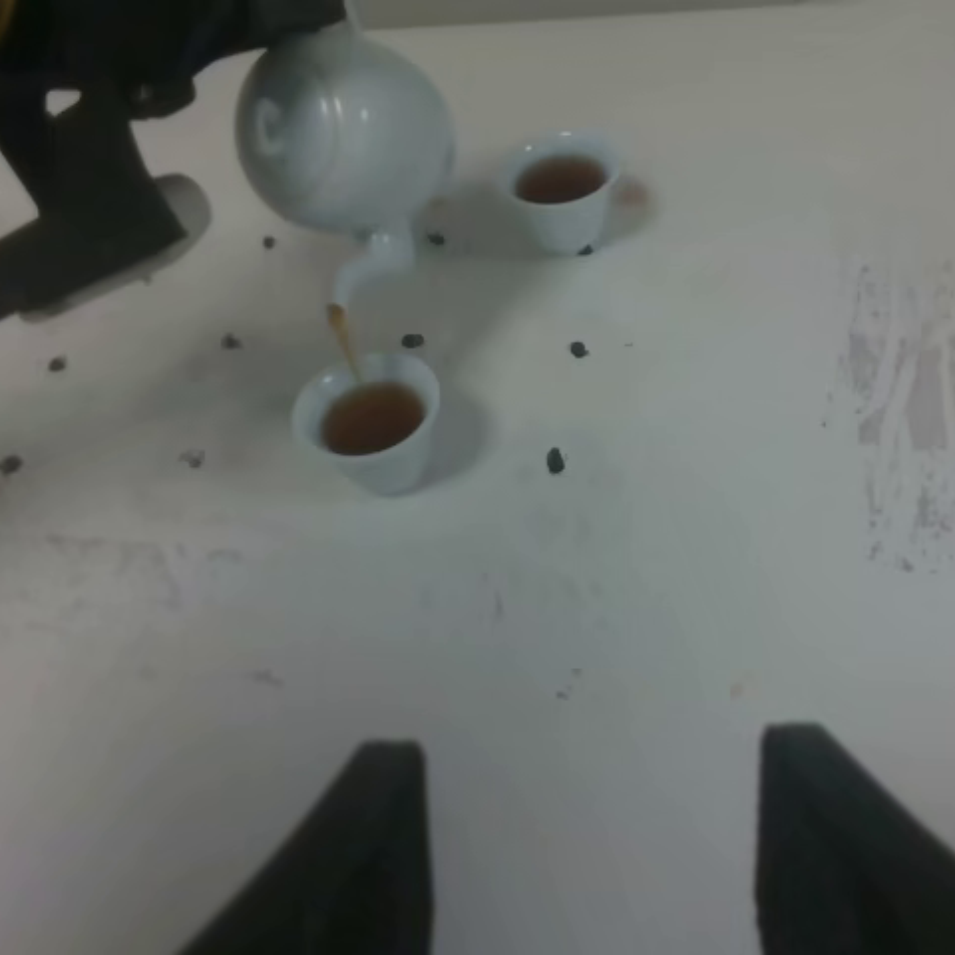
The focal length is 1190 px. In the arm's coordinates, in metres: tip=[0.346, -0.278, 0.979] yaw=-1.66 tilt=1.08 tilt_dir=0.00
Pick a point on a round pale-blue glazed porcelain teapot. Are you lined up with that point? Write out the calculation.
Round pale-blue glazed porcelain teapot: pixel (343, 122)
Spot straight below the gripper: below the image
Error right in the image ~ -0.091 m
Error up in the image ~ 0.306 m
Image right, in the arm's axes = (cos(yaw), sin(yaw)) = (cos(-1.66), sin(-1.66)) = (-0.089, -0.996)
Image up, in the arm's axes = (-sin(yaw), cos(yaw)) = (0.996, -0.089)
Move = error right * image right + error up * image up = -0.091 * (-0.089, -0.996) + 0.306 * (0.996, -0.089) = (0.313, 0.063) m
Goal = tip + move = (0.346, -0.278) + (0.313, 0.063) = (0.659, -0.215) m
Length of the move = sqrt(0.313**2 + 0.063**2) = 0.319 m
Lined up (within 0.02 m)? 0.319 >= 0.02, so no
